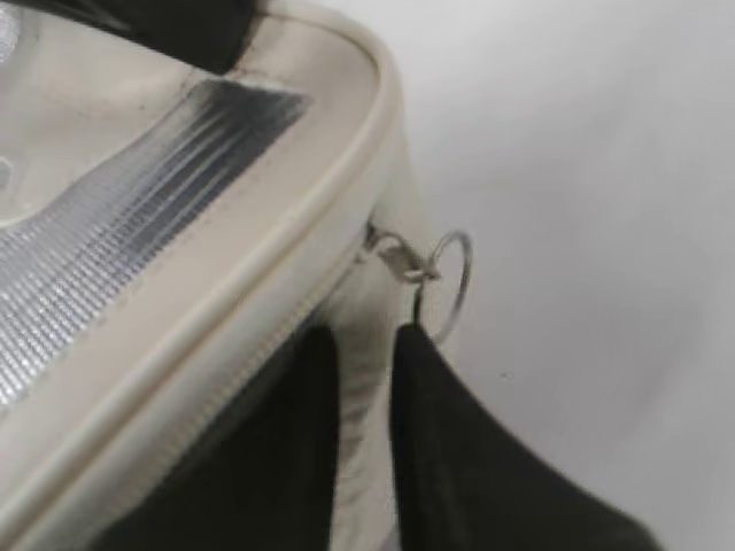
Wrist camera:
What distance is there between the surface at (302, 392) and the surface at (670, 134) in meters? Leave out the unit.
0.147
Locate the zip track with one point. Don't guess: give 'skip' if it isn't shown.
(219, 385)
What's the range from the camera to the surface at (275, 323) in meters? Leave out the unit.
0.094
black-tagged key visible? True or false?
False
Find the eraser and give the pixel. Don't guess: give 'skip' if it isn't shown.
skip
